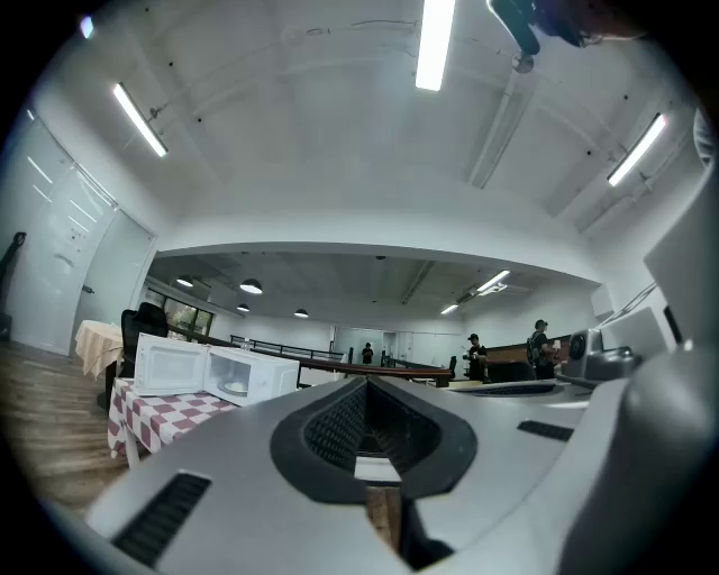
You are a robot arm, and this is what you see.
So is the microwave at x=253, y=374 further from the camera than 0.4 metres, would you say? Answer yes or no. Yes
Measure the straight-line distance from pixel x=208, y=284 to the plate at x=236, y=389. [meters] 6.20 metres
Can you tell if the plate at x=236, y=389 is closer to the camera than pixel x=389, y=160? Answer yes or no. Yes
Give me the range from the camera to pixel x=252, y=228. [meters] 1.89 metres
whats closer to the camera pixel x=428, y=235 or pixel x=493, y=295 Pixel x=428, y=235
